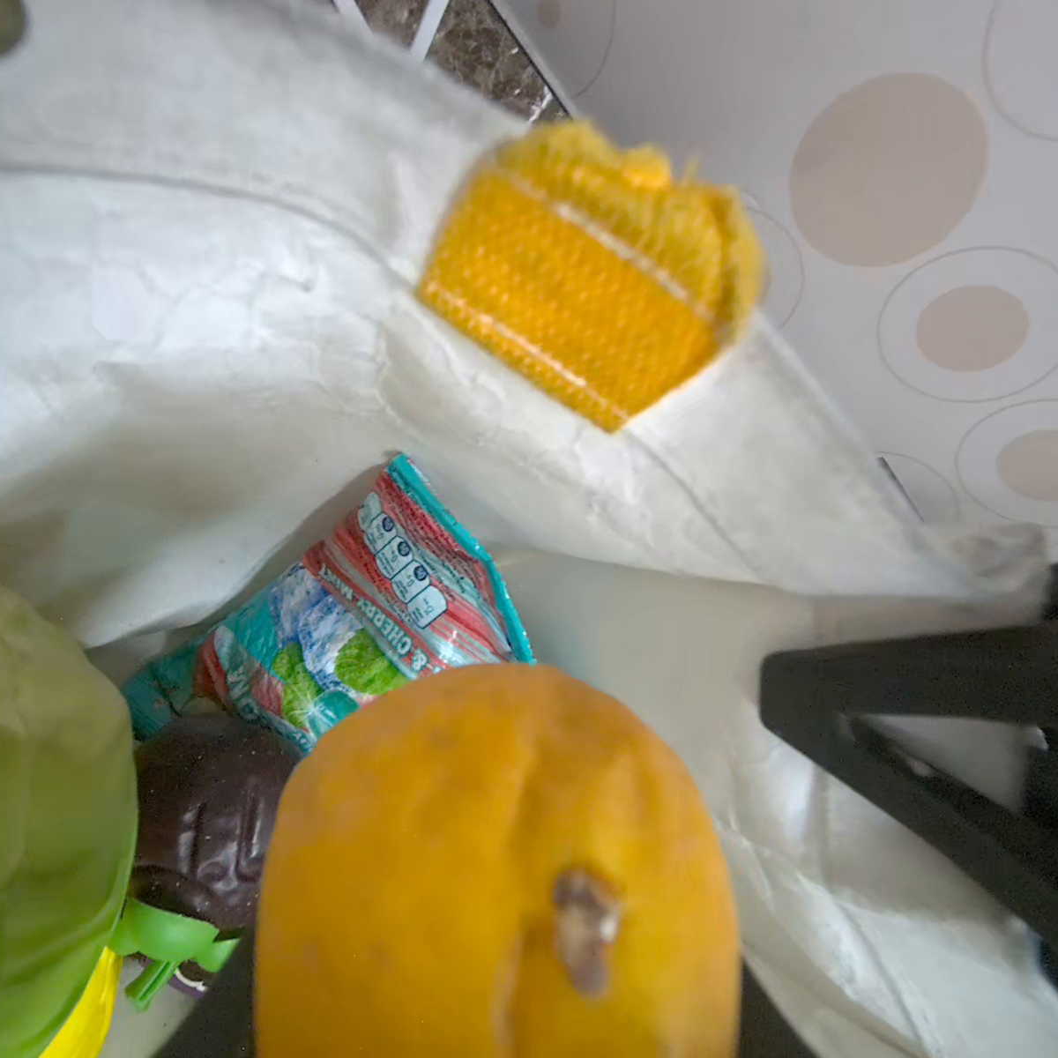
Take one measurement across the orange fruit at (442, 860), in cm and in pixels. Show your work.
Physical span ≈ 5.0 cm
Edge pixels: (267, 860), (723, 860)
Span in the image = 723 − 267 = 456 px
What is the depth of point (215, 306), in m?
0.085
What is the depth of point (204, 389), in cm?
10.2
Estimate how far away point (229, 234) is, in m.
0.076
